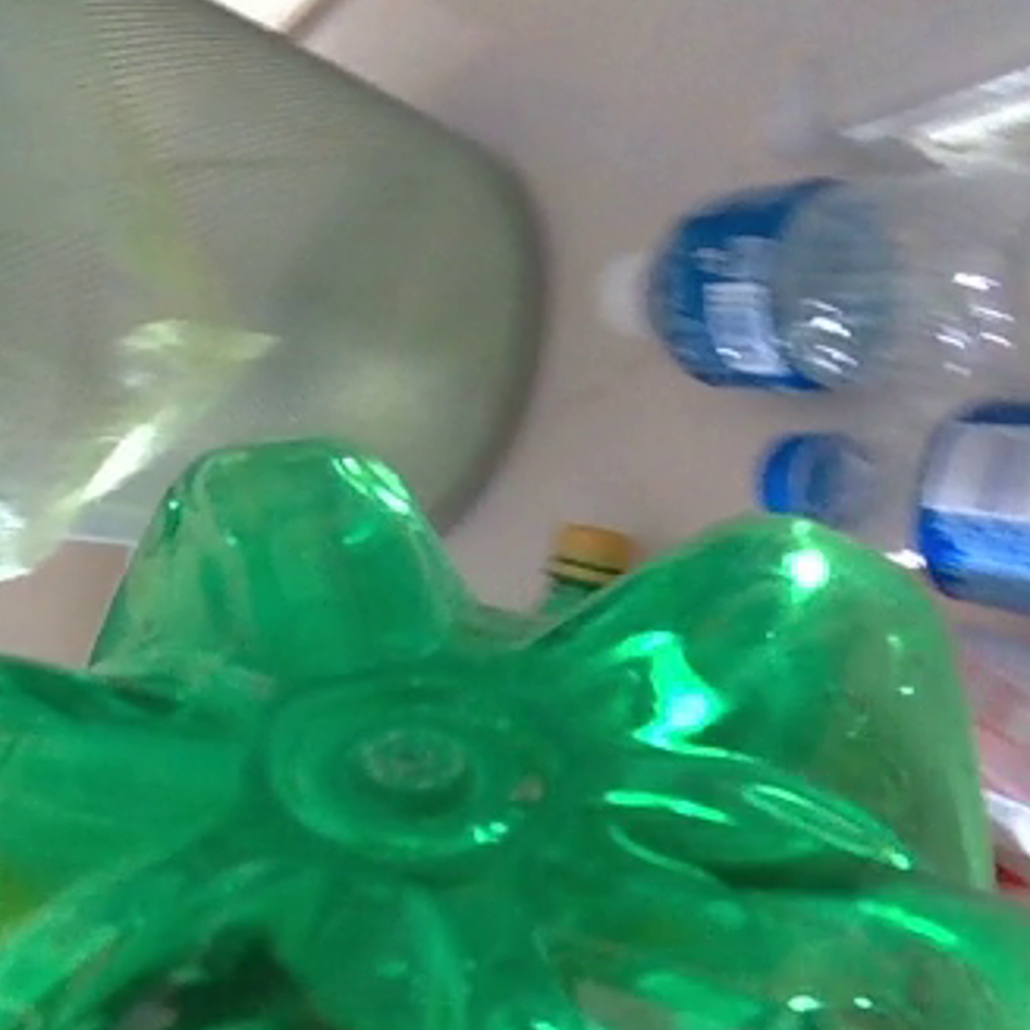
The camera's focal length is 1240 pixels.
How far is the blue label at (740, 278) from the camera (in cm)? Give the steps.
Real size ~ 5.7 cm
Edge pixels: (735, 384), (744, 196)
Apparent size = sqrt((744 - 735)**2 + (384 - 196)**2) = 188 px
Distance = focal length * real size / apparent size = 1240 * 5.7 / 188 = 37.6 cm
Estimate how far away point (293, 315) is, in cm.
44.3
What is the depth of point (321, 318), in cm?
45.2
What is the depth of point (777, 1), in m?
0.448
